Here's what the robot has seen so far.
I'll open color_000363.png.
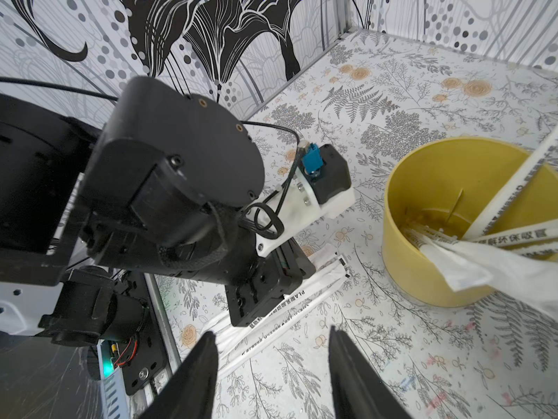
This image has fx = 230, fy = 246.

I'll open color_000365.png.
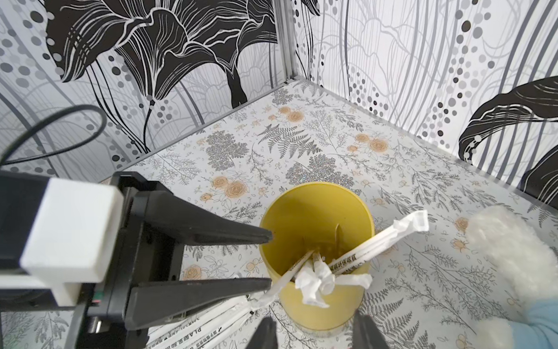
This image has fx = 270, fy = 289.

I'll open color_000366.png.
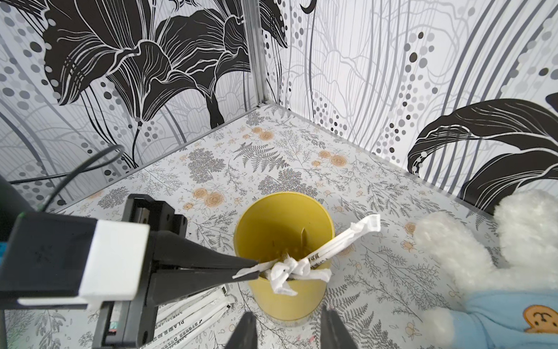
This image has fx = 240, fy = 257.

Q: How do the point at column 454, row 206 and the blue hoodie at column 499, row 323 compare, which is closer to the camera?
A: The blue hoodie at column 499, row 323.
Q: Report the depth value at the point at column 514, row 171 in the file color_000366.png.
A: Approx. 40.5 cm.
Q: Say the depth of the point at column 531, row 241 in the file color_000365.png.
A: Approx. 30.4 cm.
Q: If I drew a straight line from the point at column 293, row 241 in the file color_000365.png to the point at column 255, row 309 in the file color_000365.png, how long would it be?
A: Approx. 9.6 cm.
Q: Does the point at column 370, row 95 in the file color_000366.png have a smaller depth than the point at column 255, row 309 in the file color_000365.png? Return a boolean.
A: False
